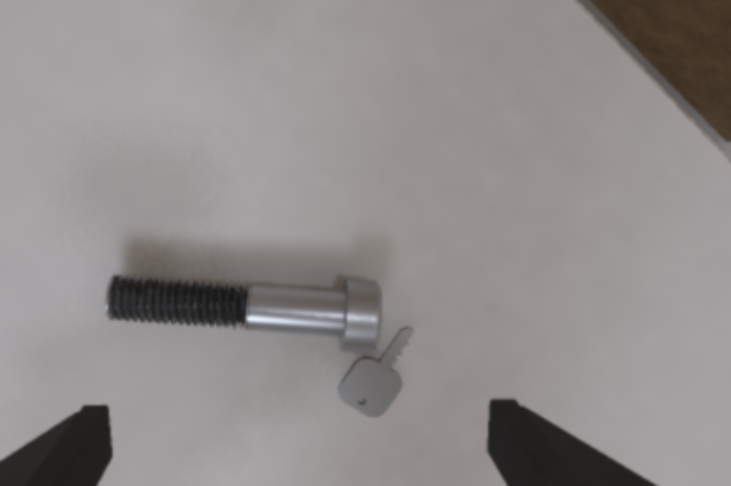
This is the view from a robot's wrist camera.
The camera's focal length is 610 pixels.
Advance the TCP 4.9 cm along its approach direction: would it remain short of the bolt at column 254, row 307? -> Yep.
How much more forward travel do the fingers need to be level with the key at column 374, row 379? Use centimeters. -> 13.2 cm in the pointing direction.
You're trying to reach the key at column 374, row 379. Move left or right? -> Right!
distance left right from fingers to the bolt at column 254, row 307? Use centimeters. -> About 1.7 cm left, I think.
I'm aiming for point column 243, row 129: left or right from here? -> Left, judging by the image.
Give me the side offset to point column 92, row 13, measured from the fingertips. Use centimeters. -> I'd say 8.3 cm left.
